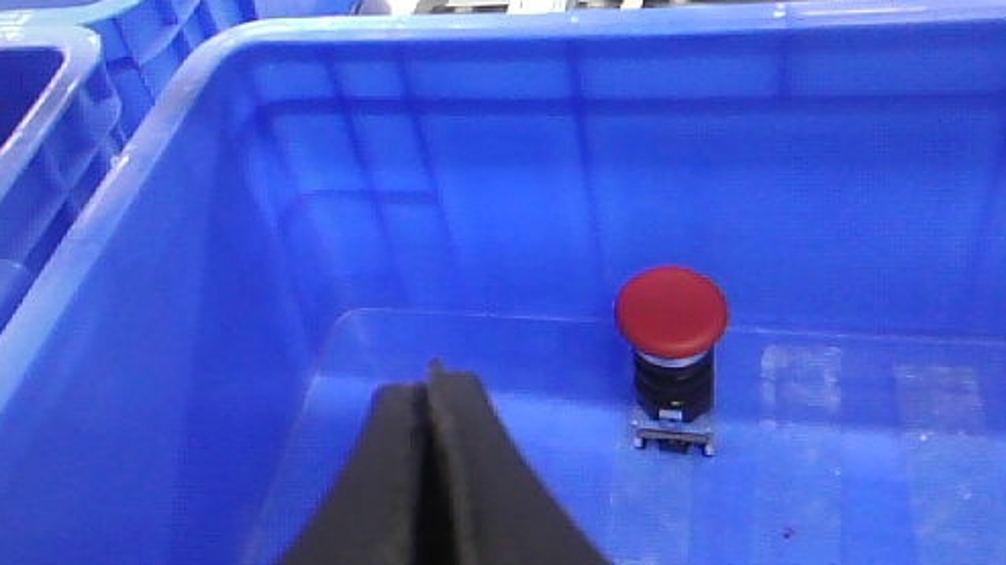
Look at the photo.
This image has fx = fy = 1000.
Toward the cap seen at [672, 311]: must the blue box seen at [360, 198] shift left or right in the frame?
Answer: right
Is the cap seen at [672, 311] less broad than 70 mm?
Answer: yes
In the picture, does the path from the blue box seen at [360, 198] to the cap seen at [672, 311] go down or up?
Answer: down
